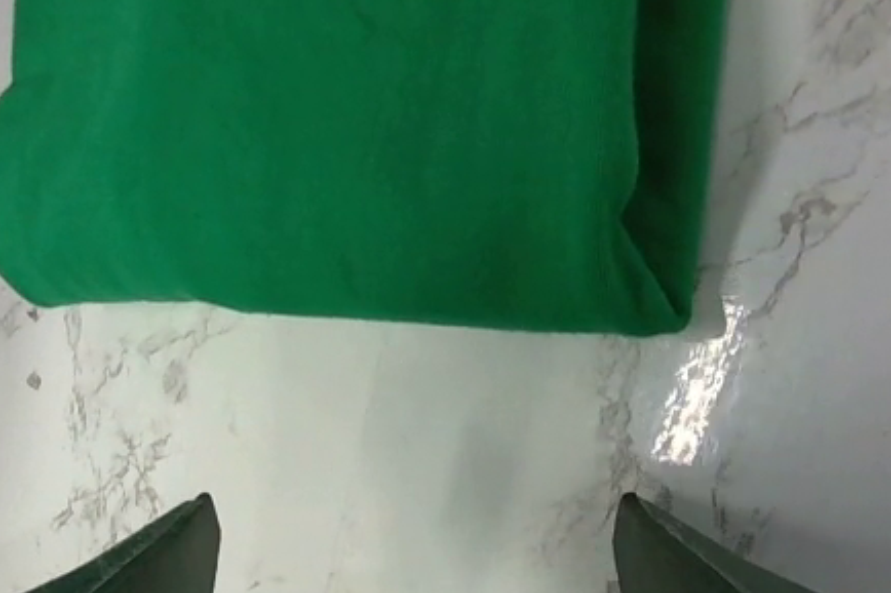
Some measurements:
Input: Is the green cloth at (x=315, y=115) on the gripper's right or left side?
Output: left
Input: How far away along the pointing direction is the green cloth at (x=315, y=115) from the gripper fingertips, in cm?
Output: 6.6 cm
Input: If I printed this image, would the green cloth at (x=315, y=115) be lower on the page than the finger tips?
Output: no
